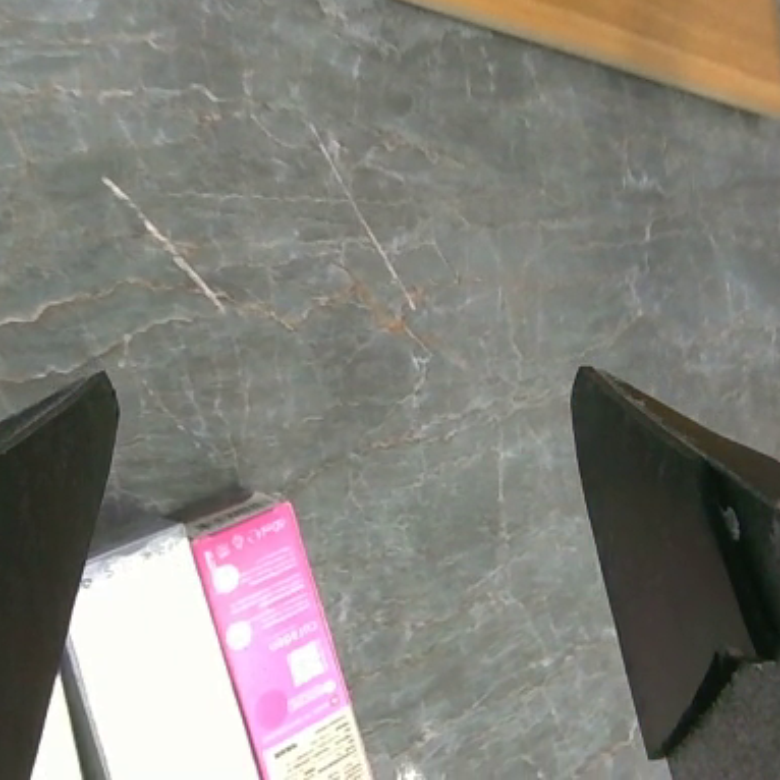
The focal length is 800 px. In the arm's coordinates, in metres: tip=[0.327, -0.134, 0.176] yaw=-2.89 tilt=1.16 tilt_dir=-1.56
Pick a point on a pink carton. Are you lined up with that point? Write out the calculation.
Pink carton: pixel (261, 591)
Where the gripper would land if lowered straight down: (131, 433)
Gap right in the image ≈ 0.040 m
Gap up in the image ≈ -0.054 m
Image right, in the arm's axes = (cos(yaw), sin(yaw)) = (cos(-2.89), sin(-2.89)) = (-0.969, -0.249)
Image up, in the arm's axes = (-sin(yaw), cos(yaw)) = (0.249, -0.969)
Move = gap right · image right + gap up · image up = 0.040 · (-0.969, -0.249) + (-0.054) · (0.249, -0.969) = (-0.052, 0.042) m
Target = tip + move = (0.327, -0.134) + (-0.052, 0.042) = (0.275, -0.092) m
Length of the move = √((-0.052)² + 0.042²) = 0.067 m
Lined up (within 0.02 m)? 0.067 ≥ 0.02, so no
